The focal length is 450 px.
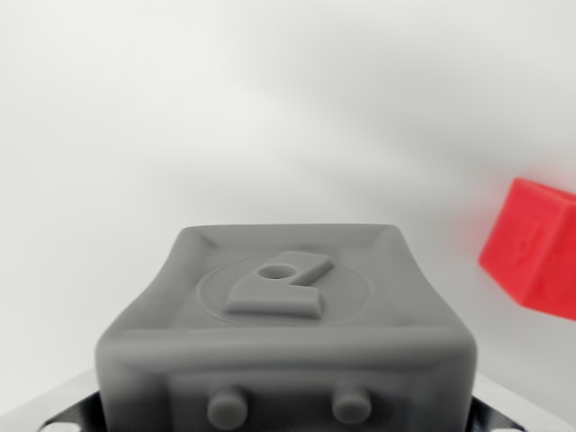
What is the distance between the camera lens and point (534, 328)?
282 mm

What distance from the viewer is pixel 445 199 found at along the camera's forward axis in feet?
0.850

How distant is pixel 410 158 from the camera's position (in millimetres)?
253

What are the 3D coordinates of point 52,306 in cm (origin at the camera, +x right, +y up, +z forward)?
(-14.7, -5.4, 27.8)

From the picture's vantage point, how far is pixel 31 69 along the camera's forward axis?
0.790 ft

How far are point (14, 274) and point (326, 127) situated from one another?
0.203 m

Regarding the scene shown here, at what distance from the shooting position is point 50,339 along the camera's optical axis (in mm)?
285

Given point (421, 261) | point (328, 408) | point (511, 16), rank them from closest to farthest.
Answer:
point (328, 408) < point (511, 16) < point (421, 261)

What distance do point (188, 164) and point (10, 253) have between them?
120 mm

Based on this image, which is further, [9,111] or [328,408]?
[9,111]

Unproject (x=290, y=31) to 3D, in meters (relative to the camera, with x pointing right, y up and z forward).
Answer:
(-0.003, 0.096, 0.235)

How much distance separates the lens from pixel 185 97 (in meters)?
0.244

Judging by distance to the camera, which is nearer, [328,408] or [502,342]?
[328,408]

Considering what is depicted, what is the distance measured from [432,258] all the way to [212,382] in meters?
0.220

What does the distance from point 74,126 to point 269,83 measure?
4.28 inches

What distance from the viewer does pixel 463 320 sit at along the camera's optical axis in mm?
280

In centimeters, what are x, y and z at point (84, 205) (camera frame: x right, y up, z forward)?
(-12.0, 0.7, 26.1)

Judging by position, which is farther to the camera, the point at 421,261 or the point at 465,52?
the point at 421,261

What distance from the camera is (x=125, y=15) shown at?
9.19 inches

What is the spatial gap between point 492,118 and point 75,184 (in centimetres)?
23.3

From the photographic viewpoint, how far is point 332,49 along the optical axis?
0.237 metres

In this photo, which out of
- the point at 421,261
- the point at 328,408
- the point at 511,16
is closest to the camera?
the point at 328,408

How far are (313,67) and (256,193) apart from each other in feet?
0.244
